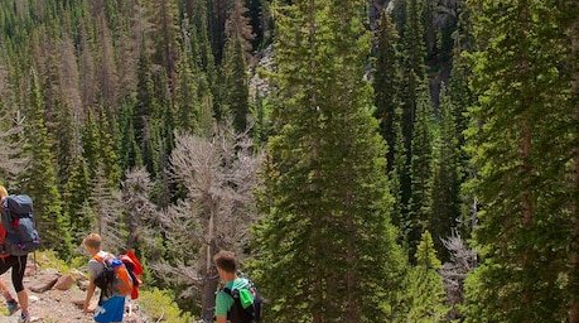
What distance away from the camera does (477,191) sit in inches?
721

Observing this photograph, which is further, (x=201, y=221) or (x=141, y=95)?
(x=141, y=95)

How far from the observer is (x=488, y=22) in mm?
17440

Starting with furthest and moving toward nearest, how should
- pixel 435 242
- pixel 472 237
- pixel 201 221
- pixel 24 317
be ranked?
pixel 435 242 > pixel 201 221 > pixel 472 237 > pixel 24 317

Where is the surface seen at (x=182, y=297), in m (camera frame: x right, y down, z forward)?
(-4.80, 5.93, 30.11)

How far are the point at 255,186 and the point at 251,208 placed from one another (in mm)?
1248

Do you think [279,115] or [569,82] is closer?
[569,82]

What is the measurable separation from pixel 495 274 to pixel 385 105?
49.4 metres

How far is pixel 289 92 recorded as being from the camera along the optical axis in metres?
23.7

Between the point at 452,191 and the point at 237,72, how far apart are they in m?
26.1

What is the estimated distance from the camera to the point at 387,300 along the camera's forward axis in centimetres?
2352

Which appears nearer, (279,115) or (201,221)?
(279,115)

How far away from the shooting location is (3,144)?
29778 millimetres

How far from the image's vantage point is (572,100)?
15411 mm

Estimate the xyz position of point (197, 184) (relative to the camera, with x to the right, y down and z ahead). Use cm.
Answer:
(-372, 90, 2686)

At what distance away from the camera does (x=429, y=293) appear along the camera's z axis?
31.4m

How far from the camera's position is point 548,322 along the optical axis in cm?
1625

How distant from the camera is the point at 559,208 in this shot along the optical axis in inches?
628

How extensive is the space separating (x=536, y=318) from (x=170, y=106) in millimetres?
58725

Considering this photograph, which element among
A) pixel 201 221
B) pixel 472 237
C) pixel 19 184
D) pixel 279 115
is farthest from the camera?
pixel 19 184

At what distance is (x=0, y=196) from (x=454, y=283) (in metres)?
37.0

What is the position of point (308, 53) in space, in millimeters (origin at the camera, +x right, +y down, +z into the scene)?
(592, -3587, 22107)

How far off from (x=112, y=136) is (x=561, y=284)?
58.3 metres
